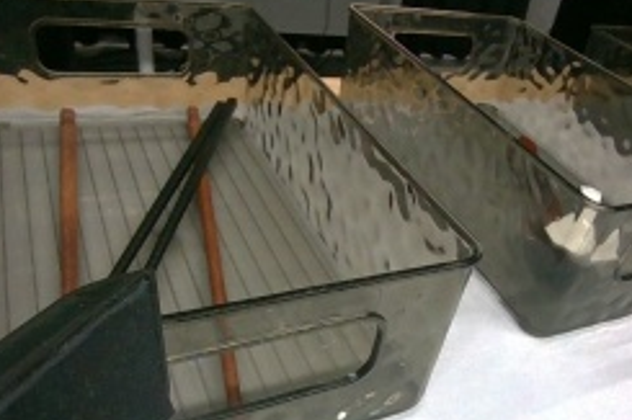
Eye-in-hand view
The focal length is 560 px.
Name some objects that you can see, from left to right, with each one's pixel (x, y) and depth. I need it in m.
brown wooden chopstick: [68, 124], 0.327 m
brown wooden chopstick: [217, 289], 0.248 m

